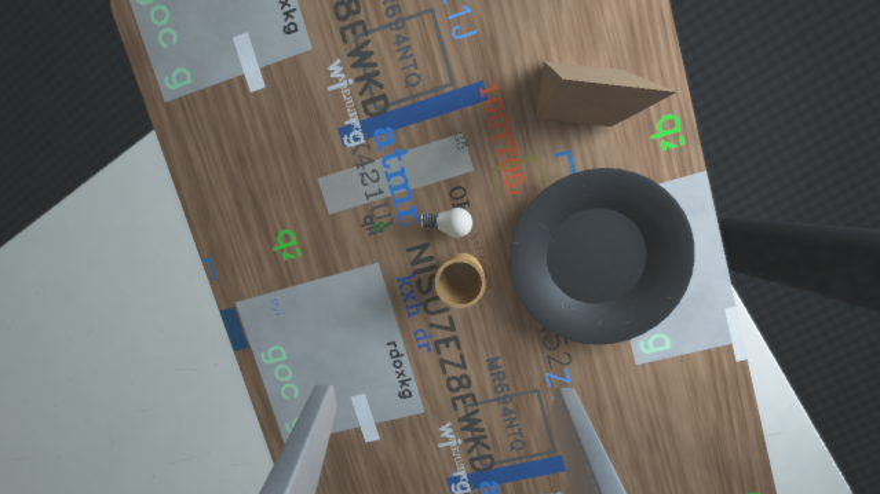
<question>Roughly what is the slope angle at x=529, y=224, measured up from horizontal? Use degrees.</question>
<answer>15 deg</answer>
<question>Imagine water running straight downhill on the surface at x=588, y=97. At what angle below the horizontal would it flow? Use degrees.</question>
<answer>90 deg</answer>
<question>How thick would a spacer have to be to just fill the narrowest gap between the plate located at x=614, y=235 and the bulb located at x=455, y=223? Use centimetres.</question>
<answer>3.4 cm</answer>
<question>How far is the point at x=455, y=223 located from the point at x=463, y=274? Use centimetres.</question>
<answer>4.9 cm</answer>
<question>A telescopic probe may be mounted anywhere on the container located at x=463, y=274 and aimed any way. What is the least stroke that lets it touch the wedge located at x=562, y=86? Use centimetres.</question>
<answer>12.3 cm</answer>
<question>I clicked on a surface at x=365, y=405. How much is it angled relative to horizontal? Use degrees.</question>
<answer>0 deg</answer>
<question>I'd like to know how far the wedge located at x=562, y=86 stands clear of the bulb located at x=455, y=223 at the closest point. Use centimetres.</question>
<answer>9.4 cm</answer>
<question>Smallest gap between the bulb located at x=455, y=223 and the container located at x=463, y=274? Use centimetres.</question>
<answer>1.4 cm</answer>
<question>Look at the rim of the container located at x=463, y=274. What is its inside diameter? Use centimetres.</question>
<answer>3.3 cm</answer>
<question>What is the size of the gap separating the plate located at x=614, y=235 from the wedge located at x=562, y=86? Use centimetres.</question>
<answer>3.4 cm</answer>
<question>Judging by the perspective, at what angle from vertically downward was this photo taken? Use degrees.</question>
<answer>9 deg</answer>
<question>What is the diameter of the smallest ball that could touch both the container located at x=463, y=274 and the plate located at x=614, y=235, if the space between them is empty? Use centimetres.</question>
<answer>2.2 cm</answer>
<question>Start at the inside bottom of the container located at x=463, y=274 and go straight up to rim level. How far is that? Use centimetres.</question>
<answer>3.9 cm</answer>
